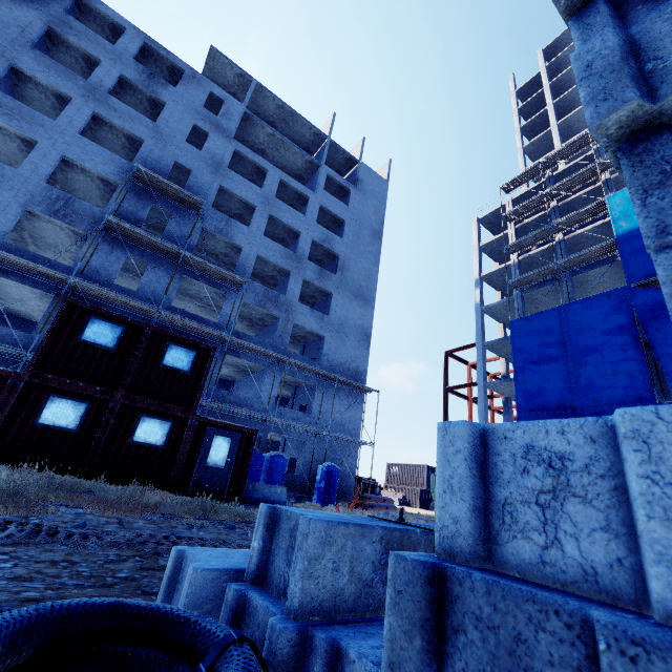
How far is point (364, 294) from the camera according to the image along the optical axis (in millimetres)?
30266

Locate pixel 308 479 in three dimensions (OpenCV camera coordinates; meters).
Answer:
(-1.85, 9.55, 22.39)

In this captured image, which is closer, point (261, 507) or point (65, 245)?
point (261, 507)

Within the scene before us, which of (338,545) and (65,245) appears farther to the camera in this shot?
(65,245)

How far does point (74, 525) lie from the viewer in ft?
13.7

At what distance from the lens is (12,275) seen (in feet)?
53.4

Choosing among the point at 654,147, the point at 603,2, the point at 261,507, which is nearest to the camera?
the point at 654,147

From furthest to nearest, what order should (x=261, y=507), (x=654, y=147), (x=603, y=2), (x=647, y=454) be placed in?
(x=261, y=507)
(x=603, y=2)
(x=654, y=147)
(x=647, y=454)

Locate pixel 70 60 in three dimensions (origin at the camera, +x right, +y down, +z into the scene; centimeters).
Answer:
(-1777, -1847, 2252)

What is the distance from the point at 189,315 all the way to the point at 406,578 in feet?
72.0

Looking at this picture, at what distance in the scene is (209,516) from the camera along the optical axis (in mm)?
7133

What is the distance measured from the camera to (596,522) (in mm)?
744

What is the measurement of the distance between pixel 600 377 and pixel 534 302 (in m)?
11.5

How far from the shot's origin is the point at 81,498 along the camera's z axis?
6723 millimetres

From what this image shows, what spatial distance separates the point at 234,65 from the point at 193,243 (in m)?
18.2

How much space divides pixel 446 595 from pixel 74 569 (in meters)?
3.32

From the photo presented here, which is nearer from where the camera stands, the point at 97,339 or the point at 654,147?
the point at 654,147

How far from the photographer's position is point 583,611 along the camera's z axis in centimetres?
62

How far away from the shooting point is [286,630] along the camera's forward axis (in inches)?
51.3

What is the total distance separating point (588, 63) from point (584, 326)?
2801 centimetres

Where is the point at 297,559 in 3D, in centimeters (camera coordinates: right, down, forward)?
(-17, 101, 151)

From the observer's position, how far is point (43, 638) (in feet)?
3.59

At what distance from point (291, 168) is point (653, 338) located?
30937mm
